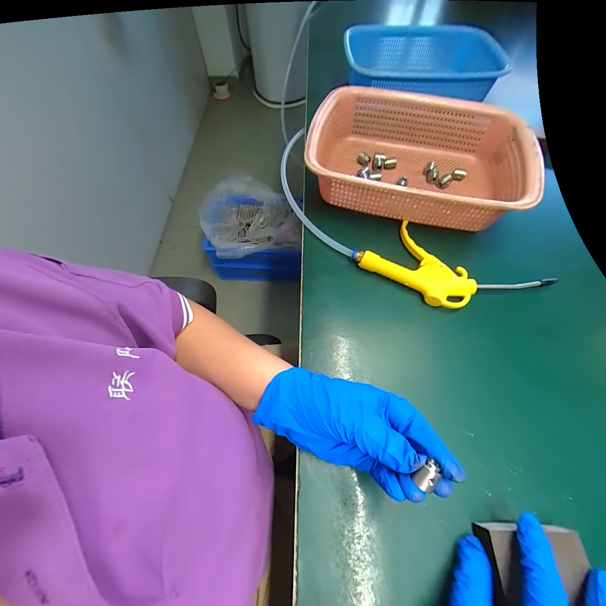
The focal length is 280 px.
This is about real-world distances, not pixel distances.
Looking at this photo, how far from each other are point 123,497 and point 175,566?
0.177 ft

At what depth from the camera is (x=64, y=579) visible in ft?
0.391

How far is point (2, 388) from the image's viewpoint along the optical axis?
13.1 centimetres

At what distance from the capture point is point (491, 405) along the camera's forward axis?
0.941 feet

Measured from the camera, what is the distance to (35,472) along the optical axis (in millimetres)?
121

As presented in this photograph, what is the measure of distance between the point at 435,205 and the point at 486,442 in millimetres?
266

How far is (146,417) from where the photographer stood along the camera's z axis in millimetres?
183

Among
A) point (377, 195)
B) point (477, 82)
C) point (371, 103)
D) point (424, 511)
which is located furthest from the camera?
point (477, 82)

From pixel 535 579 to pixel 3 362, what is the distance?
33.4 cm

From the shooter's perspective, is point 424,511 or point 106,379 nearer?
point 106,379

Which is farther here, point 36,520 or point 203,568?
point 203,568

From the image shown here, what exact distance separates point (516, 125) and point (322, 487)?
512 millimetres

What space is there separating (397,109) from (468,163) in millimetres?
138

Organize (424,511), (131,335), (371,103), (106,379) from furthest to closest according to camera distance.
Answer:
1. (371,103)
2. (424,511)
3. (131,335)
4. (106,379)

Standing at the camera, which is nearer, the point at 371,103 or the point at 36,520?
the point at 36,520

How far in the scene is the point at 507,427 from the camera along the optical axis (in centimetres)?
27.5

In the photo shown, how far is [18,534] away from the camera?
0.115 metres

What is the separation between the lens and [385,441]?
20.4 cm

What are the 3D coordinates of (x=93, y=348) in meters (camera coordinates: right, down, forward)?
(-0.128, 0.028, 0.171)

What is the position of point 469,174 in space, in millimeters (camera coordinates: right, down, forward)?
(259, -199, 434)

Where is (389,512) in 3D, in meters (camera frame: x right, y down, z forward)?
(0.074, 0.179, 0.241)

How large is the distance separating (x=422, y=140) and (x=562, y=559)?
51.6cm

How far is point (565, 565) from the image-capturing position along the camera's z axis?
0.207 metres
